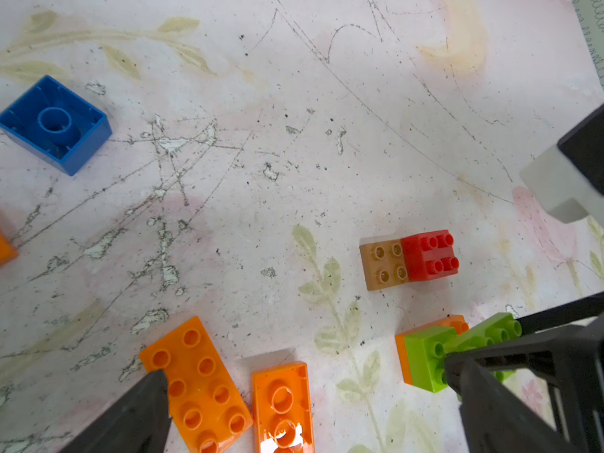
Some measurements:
For a straight-on approach to the blue square seen at (50, 121), shift the end effector 5.2 in to the left and 2.3 in up.
In the photo, the studded orange plate seen at (211, 418) is found to the left of the gripper.
For the fingers to line up with the green square seen at (424, 343), the hand should shift 2.8 in to the right.
Counting only the direction the gripper points, the green square seen at (424, 343) is ahead of the jaw tips by 3.3 in.
The approach depth from the fingertips to the studded orange plate seen at (211, 418) is about 1.4 in.
